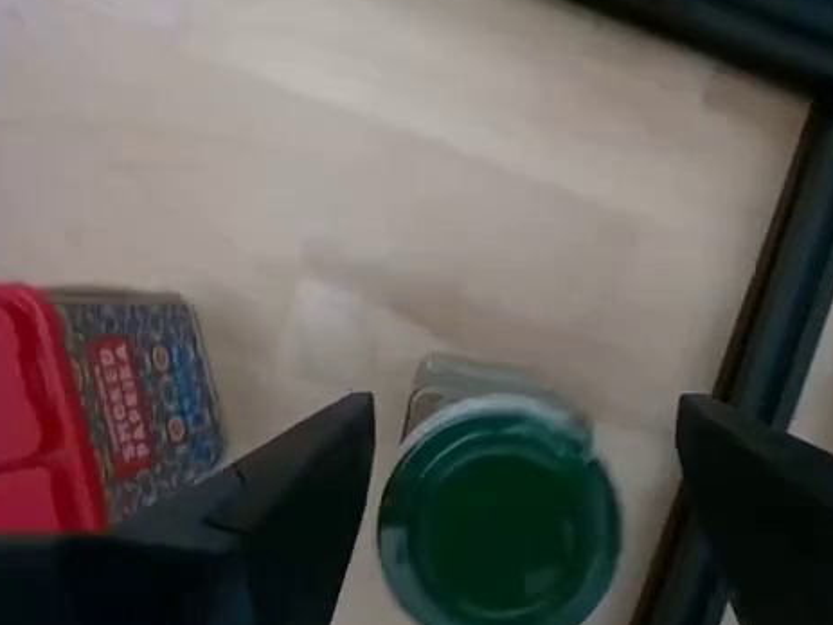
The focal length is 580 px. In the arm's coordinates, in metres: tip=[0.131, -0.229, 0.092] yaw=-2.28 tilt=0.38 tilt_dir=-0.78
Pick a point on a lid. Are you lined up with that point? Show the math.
Lid: pixel (497, 507)
Where the gripper would land: (524, 411)
Error right in the picture ~ -0.005 m
Error up in the picture ~ -0.015 m
Picture right, in the arm's axes = (cos(yaw), sin(yaw)) = (cos(-2.28), sin(-2.28)) = (-0.651, -0.759)
Picture up, in the arm's axes = (-sin(yaw), cos(yaw)) = (0.759, -0.651)
Move = error right * picture right + error up * picture up = -0.005 * (-0.651, -0.759) + (-0.015) * (0.759, -0.651) = (-0.008, 0.014) m
Target = tip + move = (0.131, -0.229) + (-0.008, 0.014) = (0.123, -0.215) m
Distance to move = sqrt((-0.008)**2 + 0.014**2) = 0.016 m
Lined up (within 0.02 m)? 0.016 < 0.02, so yes
